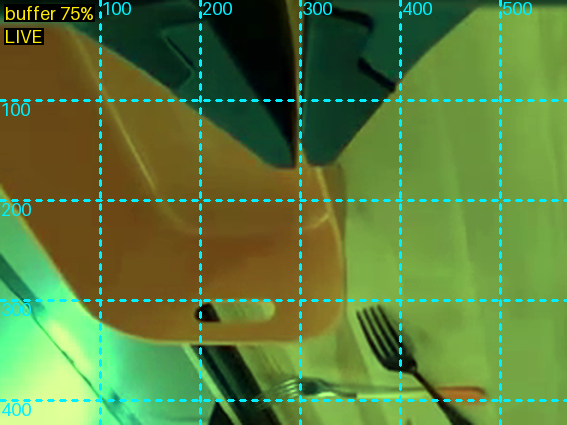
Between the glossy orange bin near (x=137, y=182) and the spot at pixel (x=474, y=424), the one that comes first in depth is the glossy orange bin near (x=137, y=182).
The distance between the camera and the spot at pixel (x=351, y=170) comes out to 346 millimeters.
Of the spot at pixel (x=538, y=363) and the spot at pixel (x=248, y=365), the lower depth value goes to the spot at pixel (x=538, y=363).
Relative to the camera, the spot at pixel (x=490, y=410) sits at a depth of 456 millimeters.
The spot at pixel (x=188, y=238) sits 395 millimeters from the camera.
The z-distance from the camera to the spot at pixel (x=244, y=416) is 519 millimeters.
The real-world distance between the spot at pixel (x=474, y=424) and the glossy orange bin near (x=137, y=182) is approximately 309 millimeters.
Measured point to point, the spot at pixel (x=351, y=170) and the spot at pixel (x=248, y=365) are 213 millimeters apart.
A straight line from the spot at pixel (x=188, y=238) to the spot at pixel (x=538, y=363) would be 246 millimeters long.
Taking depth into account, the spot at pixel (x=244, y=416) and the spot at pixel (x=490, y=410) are 198 millimeters apart.
